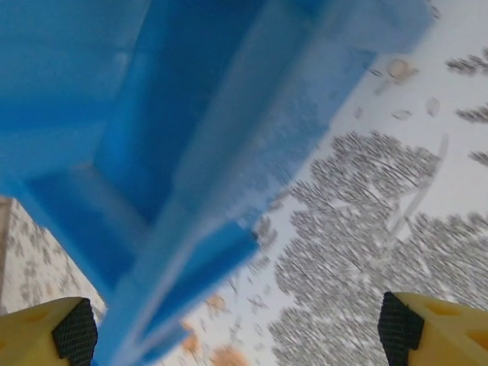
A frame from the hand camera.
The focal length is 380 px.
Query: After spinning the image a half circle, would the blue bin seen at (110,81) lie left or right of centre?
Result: Right.
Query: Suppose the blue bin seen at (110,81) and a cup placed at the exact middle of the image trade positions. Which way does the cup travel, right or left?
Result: Left.
